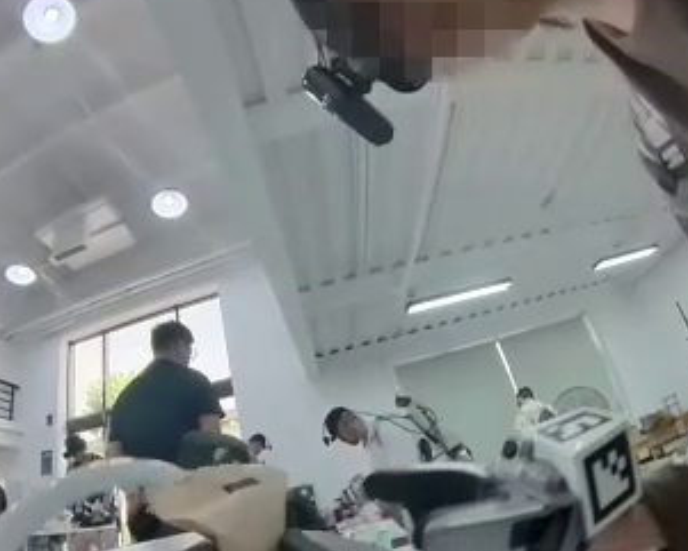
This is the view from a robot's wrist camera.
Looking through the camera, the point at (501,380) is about 5.05 meters away.
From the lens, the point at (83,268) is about 5.41 meters away.
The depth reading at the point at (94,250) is 5.00 meters.
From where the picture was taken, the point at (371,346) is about 5.17 meters away.
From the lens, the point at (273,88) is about 1.73 meters away.
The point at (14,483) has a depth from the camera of 3.50 meters.
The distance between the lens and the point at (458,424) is 4.70 meters.
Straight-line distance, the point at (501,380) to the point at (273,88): 4.94 meters.
